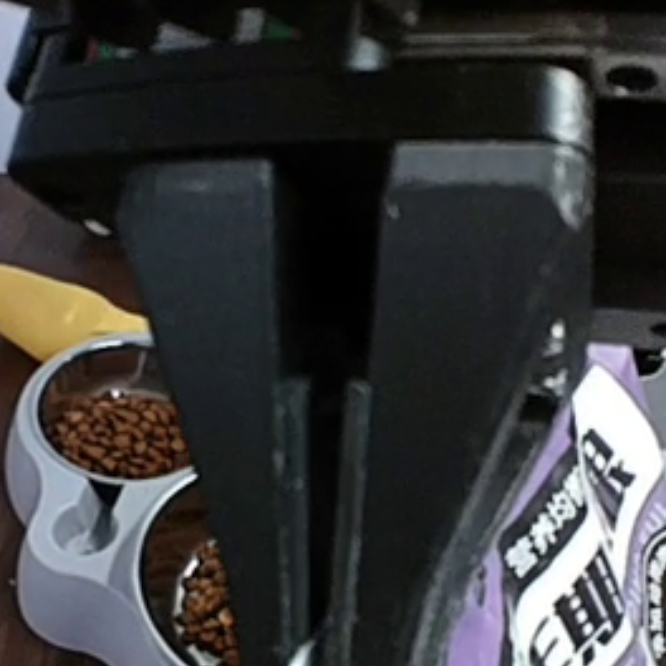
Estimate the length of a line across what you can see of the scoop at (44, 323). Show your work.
Actual span ≈ 5.2 cm
Edges: (35, 357), (57, 282)
Span in pixels = √((57 - 35)² + (357 - 282)²) = 78 px
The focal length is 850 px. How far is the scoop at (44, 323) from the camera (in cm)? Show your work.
Distance from the camera = focal length × actual span / span in pixels = 850 × 5.2 / 78 = 56.7 cm
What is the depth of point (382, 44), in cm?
8.6
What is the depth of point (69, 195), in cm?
10.6
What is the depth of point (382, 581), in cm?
9.2
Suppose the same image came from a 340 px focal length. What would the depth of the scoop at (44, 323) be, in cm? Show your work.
Distance from the camera = focal length × actual span / span in pixels = 340 × 5.2 / 78 = 22.7 cm
